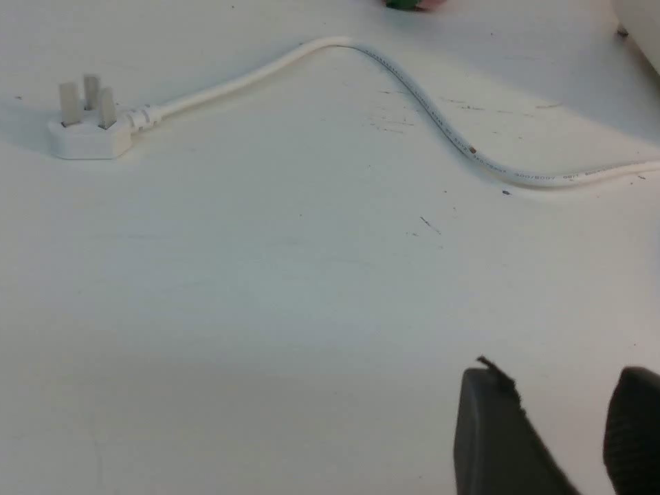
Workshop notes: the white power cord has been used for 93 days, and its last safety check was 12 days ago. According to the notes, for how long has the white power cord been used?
The white power cord has been used for 93 days.
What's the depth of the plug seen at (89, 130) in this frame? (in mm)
278mm or so.
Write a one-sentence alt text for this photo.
A white plug and its cord lie across a scuffed white surface, with dark gripper fingers in the lower right corner.
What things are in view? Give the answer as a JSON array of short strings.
["white three-pin plug", "white power cord", "white scuffed surface", "dark gripper fingers", "partly visible red and green object", "partly visible white object"]
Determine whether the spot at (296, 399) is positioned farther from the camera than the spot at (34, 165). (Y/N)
N.
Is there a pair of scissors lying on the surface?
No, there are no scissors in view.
